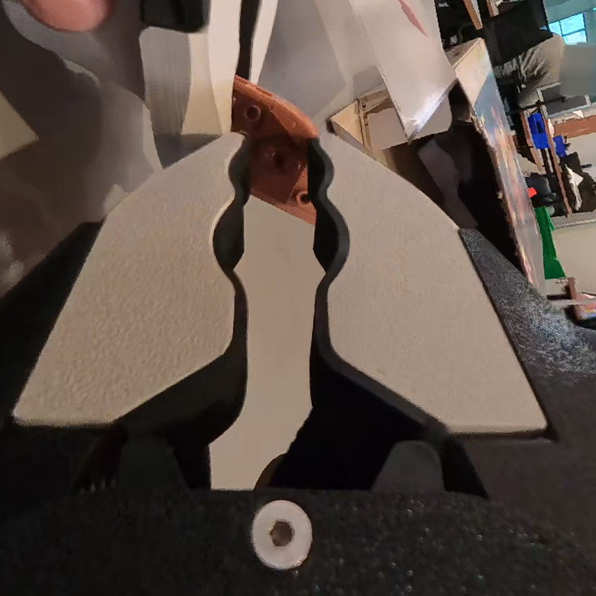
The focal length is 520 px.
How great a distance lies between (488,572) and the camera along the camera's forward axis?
0.056 metres

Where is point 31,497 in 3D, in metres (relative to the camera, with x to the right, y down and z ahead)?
(-0.029, 0.020, 0.062)

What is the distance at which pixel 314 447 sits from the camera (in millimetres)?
256

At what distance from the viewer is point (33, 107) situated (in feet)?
0.465

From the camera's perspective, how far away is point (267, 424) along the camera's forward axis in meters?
0.234

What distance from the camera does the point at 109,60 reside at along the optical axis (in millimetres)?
116

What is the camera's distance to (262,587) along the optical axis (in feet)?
0.178

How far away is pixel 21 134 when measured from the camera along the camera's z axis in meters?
0.139

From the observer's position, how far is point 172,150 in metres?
0.130

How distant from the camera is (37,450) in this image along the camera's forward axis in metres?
0.065
